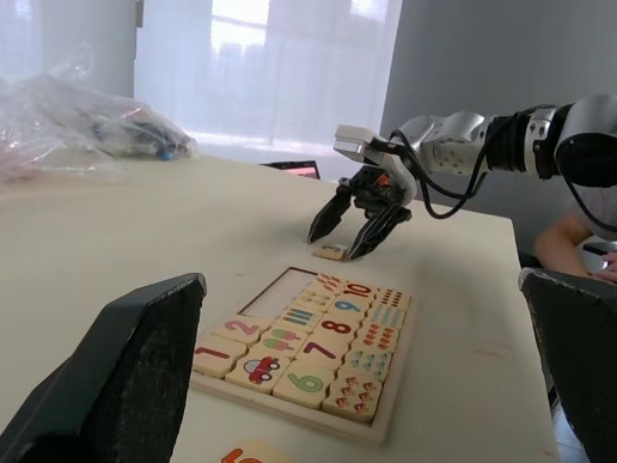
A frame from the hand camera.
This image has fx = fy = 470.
The estimated depth of pixel (141, 413) from the camera is 70 millimeters.
Comparing pixel (468, 390) and pixel (323, 239), the smaller distance from the camera belongs to pixel (468, 390).
In the real scene, pixel (141, 413) and pixel (323, 239) are separated by 461 millimeters, point to point.
Measured from the camera, the closer of pixel (102, 194) and pixel (78, 101) is pixel (102, 194).
